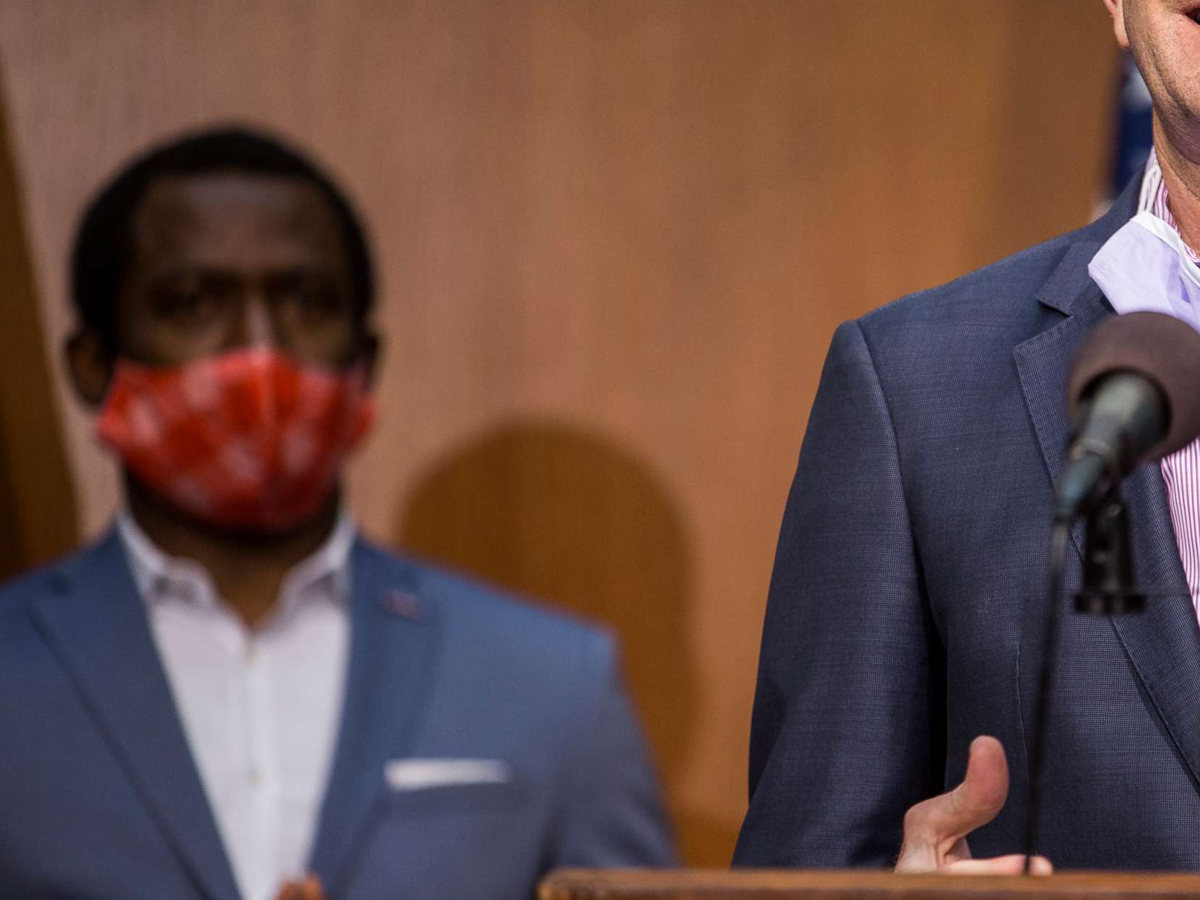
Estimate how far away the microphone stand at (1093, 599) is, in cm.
532.3
